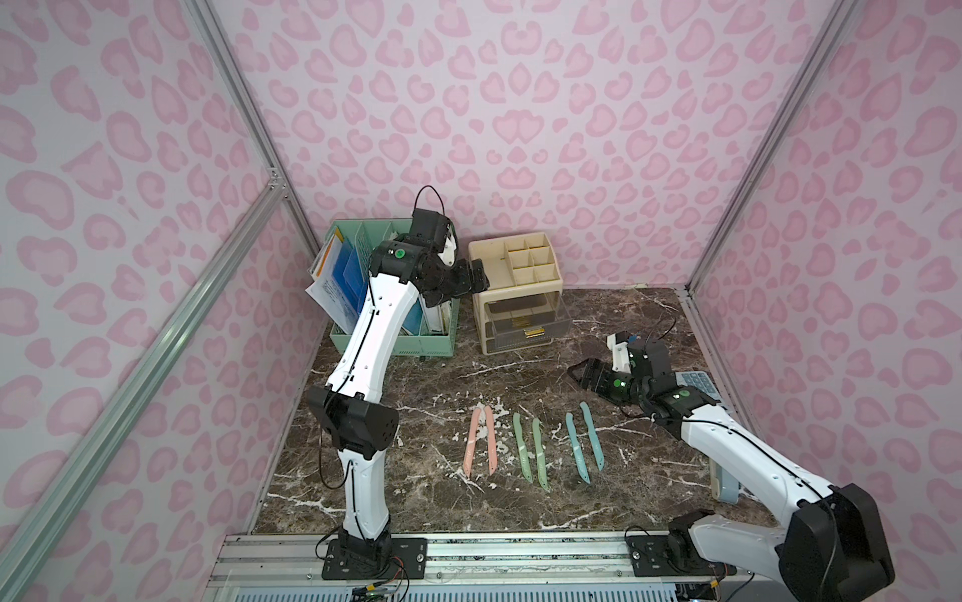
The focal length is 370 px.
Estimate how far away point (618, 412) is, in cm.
95.5
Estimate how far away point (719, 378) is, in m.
1.042
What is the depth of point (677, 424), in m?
0.586
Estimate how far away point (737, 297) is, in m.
1.071
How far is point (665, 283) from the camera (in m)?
1.267
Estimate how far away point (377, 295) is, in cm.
53.8
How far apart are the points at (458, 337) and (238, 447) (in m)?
0.587
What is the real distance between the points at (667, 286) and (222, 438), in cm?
129.3
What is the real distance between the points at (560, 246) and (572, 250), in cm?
4.4
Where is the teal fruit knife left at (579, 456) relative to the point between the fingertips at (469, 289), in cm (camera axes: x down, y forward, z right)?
38.6, 6.1, 25.6
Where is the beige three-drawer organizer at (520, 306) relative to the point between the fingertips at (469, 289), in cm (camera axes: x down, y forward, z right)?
3.2, 15.3, 12.3
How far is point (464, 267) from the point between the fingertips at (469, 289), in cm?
10.8
